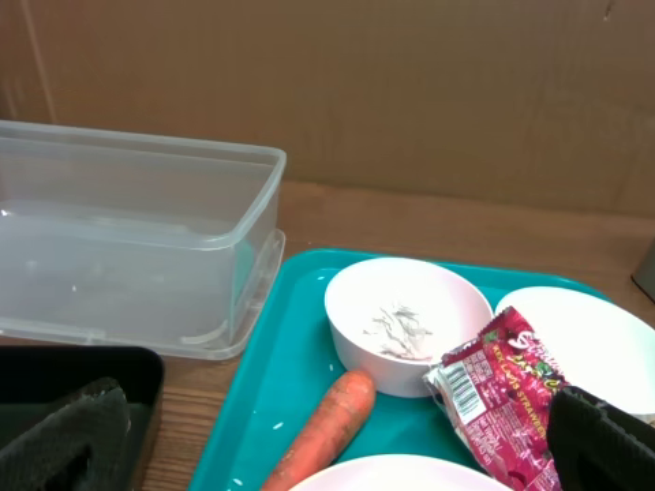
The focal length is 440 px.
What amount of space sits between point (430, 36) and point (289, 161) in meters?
0.234

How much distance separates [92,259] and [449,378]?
232 millimetres

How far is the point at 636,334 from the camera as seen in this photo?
0.306m

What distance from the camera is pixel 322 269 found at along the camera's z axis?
423 millimetres

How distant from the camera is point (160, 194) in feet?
1.469

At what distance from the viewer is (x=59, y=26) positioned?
1.798 ft

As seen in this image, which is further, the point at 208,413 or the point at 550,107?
the point at 550,107

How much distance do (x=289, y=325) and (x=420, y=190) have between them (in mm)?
326

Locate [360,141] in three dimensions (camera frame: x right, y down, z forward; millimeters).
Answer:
(44, -136, 579)

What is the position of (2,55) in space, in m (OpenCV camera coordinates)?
(-0.416, -0.243, 0.573)

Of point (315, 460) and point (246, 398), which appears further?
point (246, 398)

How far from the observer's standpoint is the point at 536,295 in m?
0.339

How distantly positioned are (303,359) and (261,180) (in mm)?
178

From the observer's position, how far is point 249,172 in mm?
417

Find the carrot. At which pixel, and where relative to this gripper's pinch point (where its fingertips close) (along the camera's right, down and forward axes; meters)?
(332, 430), offset (0.001, 0.071, 0.155)

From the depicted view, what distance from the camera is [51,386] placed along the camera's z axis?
0.909 ft

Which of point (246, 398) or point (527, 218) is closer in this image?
point (246, 398)

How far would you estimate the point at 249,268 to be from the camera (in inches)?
12.82
